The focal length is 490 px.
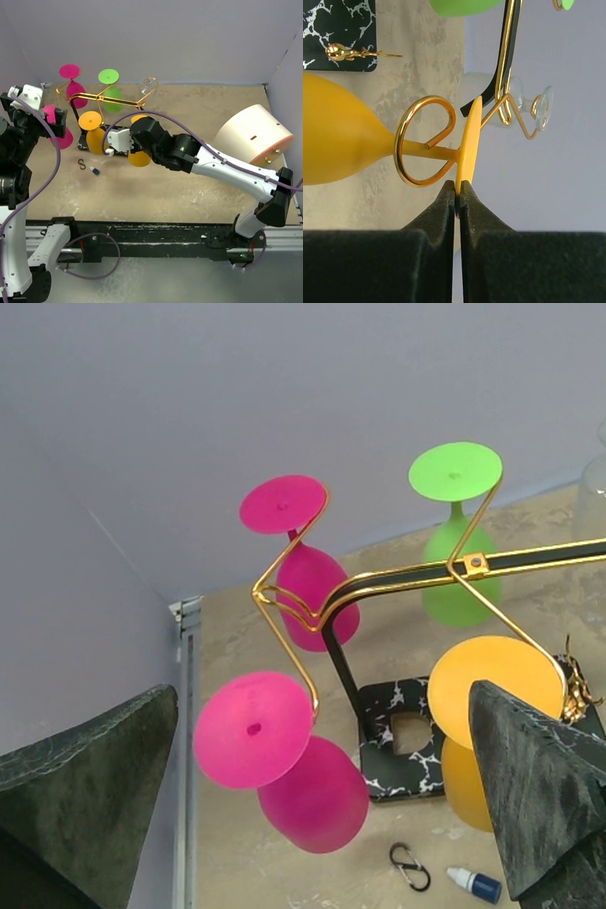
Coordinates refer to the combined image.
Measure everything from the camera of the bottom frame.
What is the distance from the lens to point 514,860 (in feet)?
0.346

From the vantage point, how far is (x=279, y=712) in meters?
0.301

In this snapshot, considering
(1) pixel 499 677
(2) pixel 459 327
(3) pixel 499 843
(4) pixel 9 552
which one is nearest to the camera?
(3) pixel 499 843

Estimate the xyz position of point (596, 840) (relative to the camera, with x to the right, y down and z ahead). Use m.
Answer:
(0.045, 0.036, 0.070)

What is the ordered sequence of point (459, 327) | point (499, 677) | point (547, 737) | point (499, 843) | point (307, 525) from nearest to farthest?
point (547, 737) → point (499, 843) → point (499, 677) → point (307, 525) → point (459, 327)

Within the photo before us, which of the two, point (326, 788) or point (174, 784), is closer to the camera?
point (326, 788)

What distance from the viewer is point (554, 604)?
2.024 ft

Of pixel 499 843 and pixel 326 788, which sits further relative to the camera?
pixel 326 788

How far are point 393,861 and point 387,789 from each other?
0.071m

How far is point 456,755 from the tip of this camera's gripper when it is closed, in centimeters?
23.2

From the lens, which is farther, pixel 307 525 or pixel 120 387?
pixel 120 387

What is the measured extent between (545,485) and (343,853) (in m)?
0.613

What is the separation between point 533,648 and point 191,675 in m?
0.571

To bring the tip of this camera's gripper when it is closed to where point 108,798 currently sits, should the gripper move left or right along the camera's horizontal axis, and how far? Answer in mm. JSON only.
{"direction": "left", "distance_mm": 47}

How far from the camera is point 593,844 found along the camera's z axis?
0.071 meters

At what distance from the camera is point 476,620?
1.571ft

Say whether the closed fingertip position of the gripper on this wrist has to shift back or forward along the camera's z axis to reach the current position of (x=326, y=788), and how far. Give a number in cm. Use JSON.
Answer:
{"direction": "forward", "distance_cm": 20.7}

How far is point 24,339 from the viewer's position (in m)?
0.544

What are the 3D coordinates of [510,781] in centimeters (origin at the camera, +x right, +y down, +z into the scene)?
(4.7, 4.0, 10.7)

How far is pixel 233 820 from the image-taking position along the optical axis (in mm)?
576

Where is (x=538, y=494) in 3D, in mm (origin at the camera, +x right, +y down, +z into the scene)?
(371, -177, 742)

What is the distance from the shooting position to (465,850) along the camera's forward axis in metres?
0.480

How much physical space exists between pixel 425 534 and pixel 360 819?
19.36 inches

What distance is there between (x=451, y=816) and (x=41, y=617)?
47.8 cm

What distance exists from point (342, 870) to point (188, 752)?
0.263 meters

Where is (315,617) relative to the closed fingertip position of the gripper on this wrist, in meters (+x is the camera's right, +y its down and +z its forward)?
(0.005, -0.017, 0.247)

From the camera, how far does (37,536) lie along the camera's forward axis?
0.569 metres
